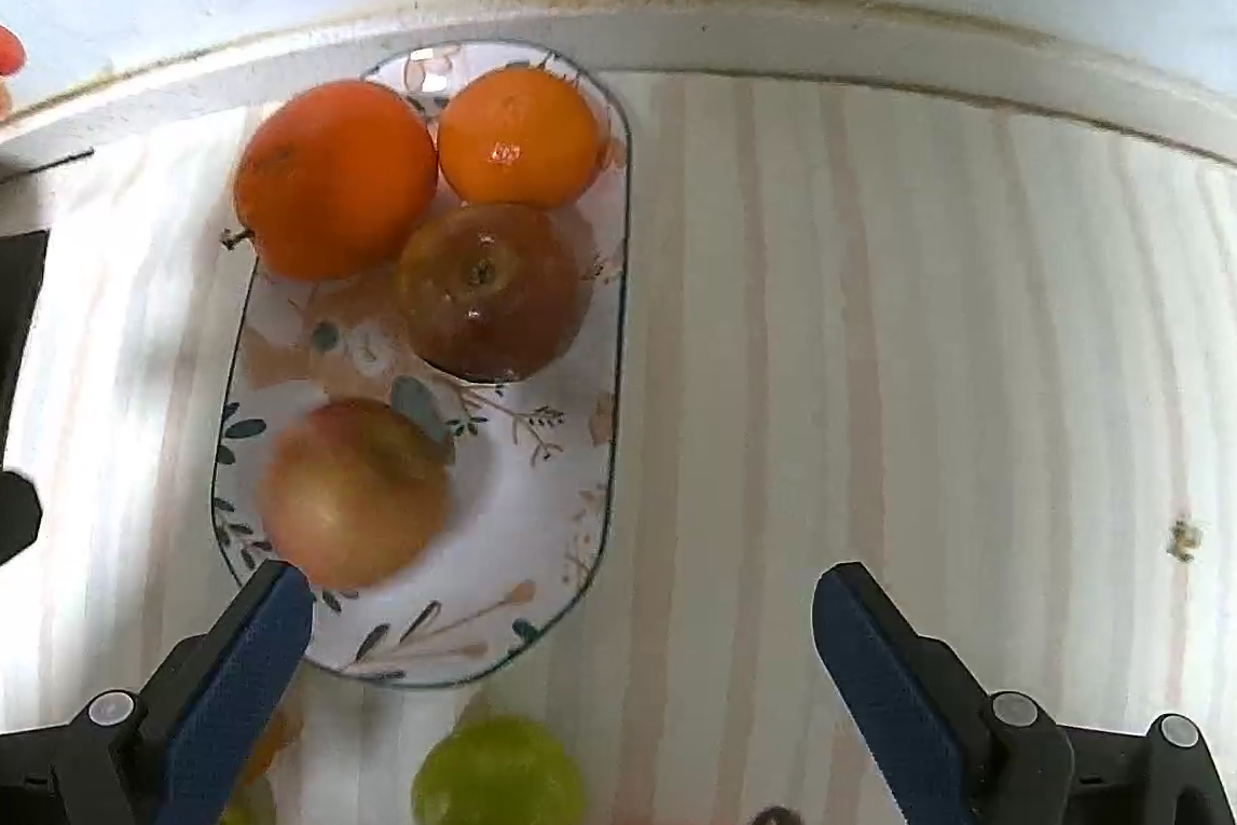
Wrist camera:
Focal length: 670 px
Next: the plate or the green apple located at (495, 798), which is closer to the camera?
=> green apple
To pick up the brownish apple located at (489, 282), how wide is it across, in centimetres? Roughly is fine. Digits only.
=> 6
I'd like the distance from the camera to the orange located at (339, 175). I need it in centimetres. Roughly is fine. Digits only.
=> 22
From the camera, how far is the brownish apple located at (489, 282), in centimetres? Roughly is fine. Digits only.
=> 21
